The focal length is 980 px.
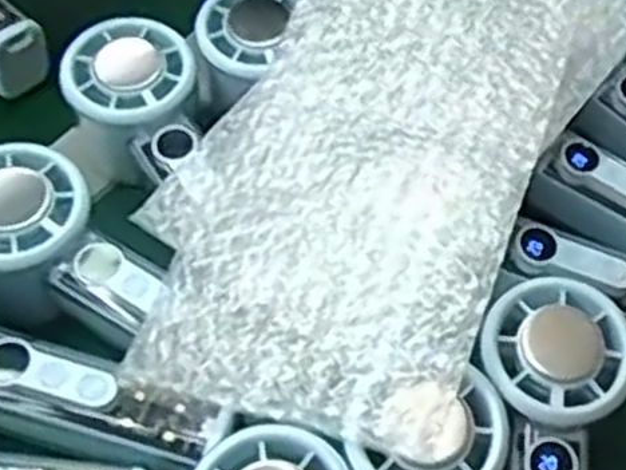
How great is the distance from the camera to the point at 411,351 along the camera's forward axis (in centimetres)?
34.6

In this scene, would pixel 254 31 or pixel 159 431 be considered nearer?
pixel 159 431

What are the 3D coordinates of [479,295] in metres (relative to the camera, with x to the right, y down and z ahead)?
(0.061, 0.022, 0.353)

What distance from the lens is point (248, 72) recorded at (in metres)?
0.438

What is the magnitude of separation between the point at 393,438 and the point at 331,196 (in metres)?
0.103

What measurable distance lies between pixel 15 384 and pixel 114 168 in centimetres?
12.8

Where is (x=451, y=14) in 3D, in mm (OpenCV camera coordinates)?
(61, -97, 420)

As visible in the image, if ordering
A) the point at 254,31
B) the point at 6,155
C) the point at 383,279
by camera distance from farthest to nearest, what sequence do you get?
the point at 254,31, the point at 6,155, the point at 383,279

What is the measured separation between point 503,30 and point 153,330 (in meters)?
0.191

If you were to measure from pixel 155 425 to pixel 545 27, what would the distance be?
22.7cm

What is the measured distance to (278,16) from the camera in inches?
17.81

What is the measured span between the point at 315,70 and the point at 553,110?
10.4cm

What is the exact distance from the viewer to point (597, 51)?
1.349 ft

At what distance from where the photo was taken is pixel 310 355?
0.355m

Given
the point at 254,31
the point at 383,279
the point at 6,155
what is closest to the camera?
the point at 383,279

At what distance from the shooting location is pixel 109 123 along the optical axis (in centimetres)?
43.1

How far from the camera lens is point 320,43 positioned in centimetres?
42.9

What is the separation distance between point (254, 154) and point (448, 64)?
90 mm

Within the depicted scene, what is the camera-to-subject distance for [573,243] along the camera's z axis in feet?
1.299

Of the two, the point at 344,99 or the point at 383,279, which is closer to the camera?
the point at 383,279

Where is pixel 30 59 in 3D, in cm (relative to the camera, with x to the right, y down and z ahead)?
(-13.8, -8.7, 49.3)

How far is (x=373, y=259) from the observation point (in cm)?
36.9
